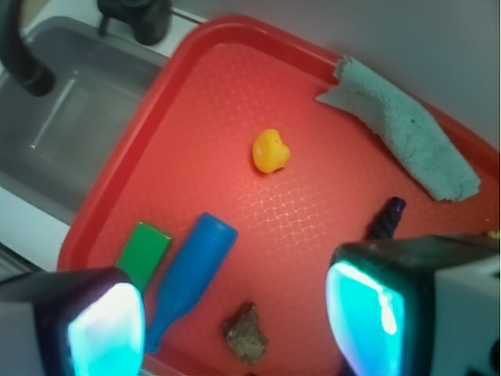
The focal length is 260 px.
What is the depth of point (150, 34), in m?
0.23
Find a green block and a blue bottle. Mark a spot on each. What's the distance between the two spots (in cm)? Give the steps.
Green block: pixel (146, 247), depth ≈ 19.6 cm
Blue bottle: pixel (192, 272), depth ≈ 17.9 cm
Difference in the image plane ≈ 4.0 cm
Depth difference = 19.6 - 17.9 = 1.7 cm
Total distance = √(difference in the image plane² + depth difference²) = √(4.0² + 1.7²) = 4.3 cm
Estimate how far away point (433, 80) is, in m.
0.20
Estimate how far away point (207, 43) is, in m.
0.23
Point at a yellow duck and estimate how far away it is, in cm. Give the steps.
Location: (270, 153)
Opposite edges: (258, 135), (279, 168)
Apparent size = √((279 - 258)² + (168 - 135)²) = 39 px
Actual size ≈ 3.0 cm
Depth = focal length × actual size / apparent size = 260 × 3.0 / 39 = 20.0 cm
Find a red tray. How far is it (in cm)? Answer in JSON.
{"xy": [240, 78], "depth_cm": 23.0}
